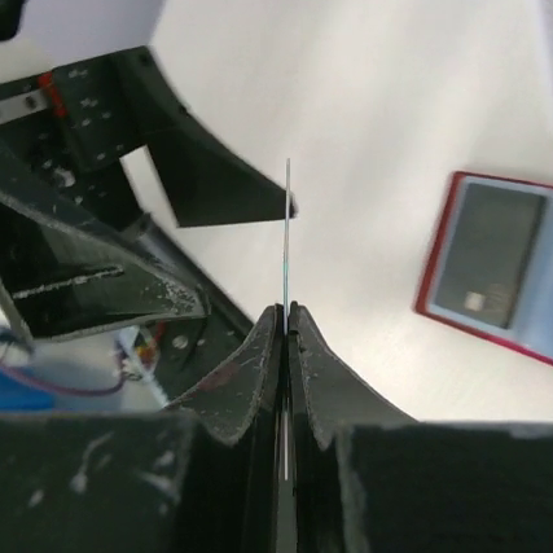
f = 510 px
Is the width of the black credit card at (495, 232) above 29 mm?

Yes.

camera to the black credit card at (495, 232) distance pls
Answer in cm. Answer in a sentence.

The estimated depth of the black credit card at (495, 232) from the camera is 32.4 cm.

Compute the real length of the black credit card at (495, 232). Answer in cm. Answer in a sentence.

The span of the black credit card at (495, 232) along its longest direction is 8.7 cm.

